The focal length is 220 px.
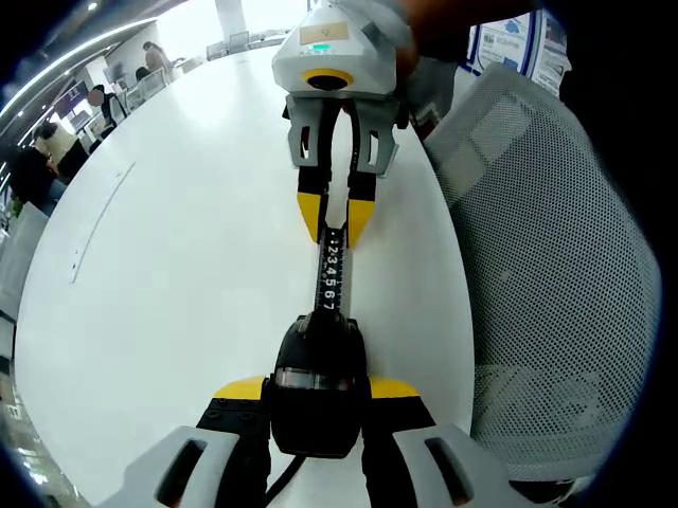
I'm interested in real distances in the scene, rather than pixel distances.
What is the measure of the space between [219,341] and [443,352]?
0.196 m

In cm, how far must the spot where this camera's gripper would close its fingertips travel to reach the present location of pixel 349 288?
8.9

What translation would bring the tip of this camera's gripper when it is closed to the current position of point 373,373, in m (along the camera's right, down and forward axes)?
(0.033, 0.025, 0.047)

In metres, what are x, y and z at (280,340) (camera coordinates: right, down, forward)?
(-0.039, 0.060, 0.178)

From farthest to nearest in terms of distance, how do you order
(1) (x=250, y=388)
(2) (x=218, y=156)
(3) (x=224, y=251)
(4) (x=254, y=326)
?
(2) (x=218, y=156) → (3) (x=224, y=251) → (4) (x=254, y=326) → (1) (x=250, y=388)

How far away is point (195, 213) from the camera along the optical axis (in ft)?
0.808

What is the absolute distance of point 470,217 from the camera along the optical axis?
237mm

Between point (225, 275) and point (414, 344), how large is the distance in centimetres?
18.6

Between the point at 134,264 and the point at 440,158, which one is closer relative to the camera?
the point at 134,264

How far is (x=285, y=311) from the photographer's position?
0.616 ft

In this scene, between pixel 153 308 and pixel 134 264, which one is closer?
pixel 153 308

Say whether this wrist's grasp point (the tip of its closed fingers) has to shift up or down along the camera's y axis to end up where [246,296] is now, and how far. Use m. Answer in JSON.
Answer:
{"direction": "up", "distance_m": 0.032}

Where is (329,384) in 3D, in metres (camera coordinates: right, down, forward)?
(0.001, 0.049, 0.086)

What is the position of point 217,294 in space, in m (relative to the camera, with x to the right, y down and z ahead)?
(-0.106, 0.026, 0.198)

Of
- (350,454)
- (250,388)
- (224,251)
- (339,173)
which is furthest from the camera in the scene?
(339,173)

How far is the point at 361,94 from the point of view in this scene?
0.122 metres

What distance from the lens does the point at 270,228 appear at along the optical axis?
225 mm

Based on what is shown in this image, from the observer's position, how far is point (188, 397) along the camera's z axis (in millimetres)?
156

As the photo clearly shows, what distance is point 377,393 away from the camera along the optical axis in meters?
0.083

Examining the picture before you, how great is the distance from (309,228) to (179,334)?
0.551 feet

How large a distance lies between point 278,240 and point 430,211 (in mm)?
165

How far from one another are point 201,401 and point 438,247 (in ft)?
0.887

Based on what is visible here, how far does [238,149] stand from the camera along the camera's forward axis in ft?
0.975

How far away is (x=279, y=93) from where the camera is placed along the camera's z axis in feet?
1.300

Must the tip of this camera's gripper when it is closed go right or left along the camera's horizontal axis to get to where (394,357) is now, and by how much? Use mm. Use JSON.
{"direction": "right", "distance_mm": 51}

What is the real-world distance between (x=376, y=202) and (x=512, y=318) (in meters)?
0.189

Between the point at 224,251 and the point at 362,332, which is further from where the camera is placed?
the point at 224,251
